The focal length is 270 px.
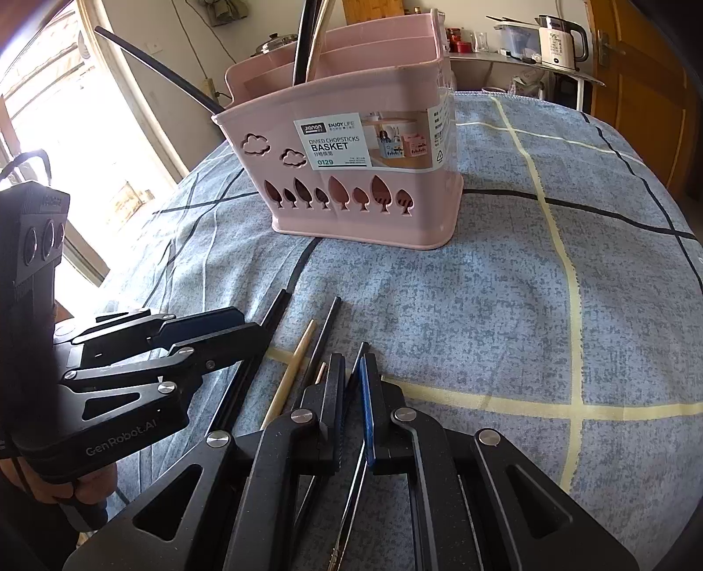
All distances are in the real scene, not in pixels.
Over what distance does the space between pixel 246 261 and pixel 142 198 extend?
4.103 meters

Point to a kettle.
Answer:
(560, 42)

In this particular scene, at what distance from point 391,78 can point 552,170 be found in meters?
0.189

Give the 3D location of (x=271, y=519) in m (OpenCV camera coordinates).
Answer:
(-0.016, 0.047, 0.040)

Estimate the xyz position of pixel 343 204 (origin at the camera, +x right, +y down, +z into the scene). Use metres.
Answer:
(-0.004, -0.058, 0.166)

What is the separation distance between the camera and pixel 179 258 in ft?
0.756

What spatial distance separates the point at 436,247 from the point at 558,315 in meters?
0.083

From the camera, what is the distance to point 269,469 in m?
0.055

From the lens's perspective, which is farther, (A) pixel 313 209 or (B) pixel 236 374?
(A) pixel 313 209

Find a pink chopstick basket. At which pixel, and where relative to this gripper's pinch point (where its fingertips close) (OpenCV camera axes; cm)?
(351, 193), offset (0.0, -9.7, 2.5)

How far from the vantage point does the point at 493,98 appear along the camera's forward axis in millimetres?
292

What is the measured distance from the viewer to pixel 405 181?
0.130 m

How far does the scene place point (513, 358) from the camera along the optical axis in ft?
0.347

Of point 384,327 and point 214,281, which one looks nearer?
point 384,327

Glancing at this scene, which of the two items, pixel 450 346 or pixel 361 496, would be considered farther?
pixel 450 346

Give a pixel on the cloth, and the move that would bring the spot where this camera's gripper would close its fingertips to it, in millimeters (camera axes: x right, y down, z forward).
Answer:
(548,307), offset (103, -30, -16)

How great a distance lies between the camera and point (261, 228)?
22.1cm

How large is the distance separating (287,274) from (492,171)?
0.608ft

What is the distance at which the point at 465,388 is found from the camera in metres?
0.106

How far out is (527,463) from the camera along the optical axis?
0.052 m
